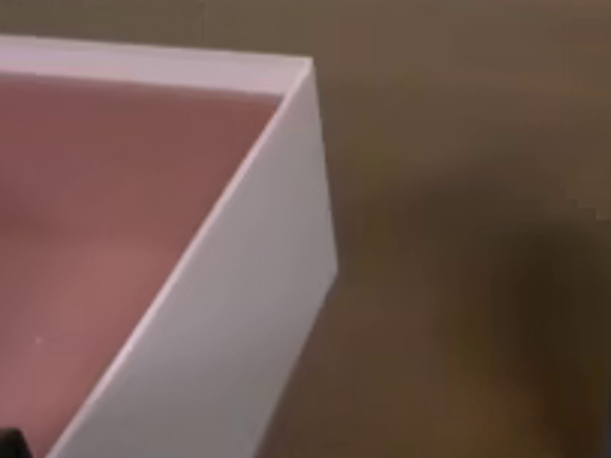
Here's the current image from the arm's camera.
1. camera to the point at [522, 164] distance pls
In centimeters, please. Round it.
Close to 44 centimeters.
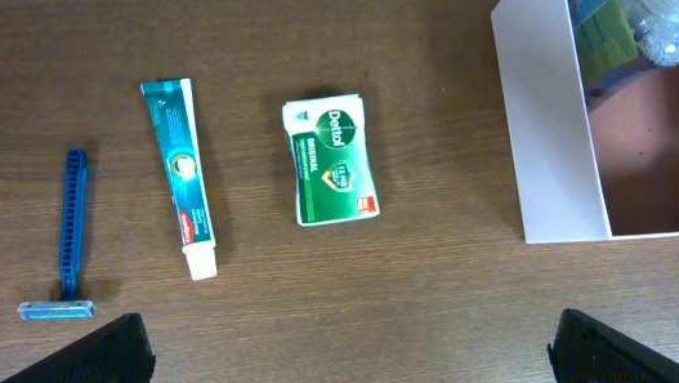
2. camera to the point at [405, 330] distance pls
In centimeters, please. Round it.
Close to 30 centimeters.
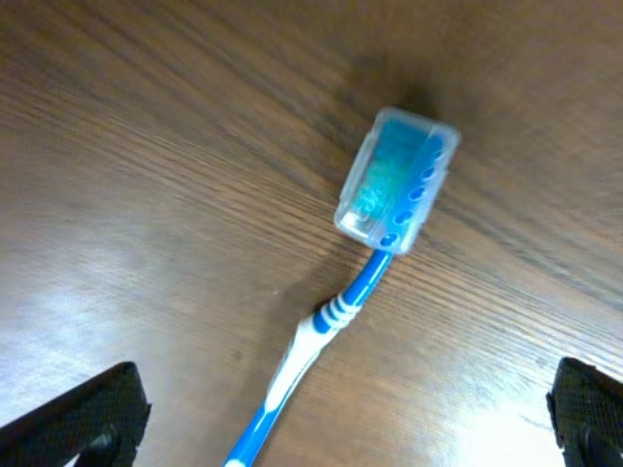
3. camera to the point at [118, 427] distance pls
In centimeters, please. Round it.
Close to 9 centimeters.
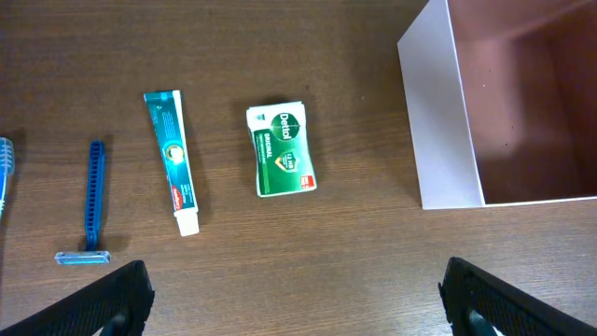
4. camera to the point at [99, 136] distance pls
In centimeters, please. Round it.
Close to 30 centimeters.
